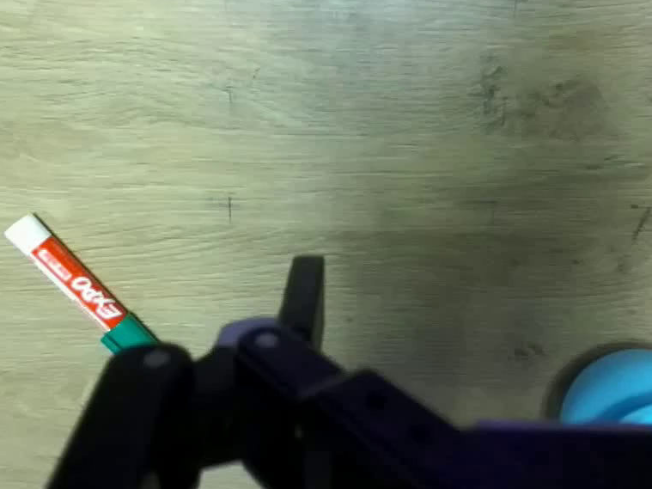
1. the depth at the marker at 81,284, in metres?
0.386m
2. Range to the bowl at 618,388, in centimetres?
35.2cm
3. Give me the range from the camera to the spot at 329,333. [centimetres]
39.7cm
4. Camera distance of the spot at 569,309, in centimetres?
37.9cm
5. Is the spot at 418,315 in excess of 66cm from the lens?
nope
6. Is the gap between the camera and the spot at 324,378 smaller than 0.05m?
nope
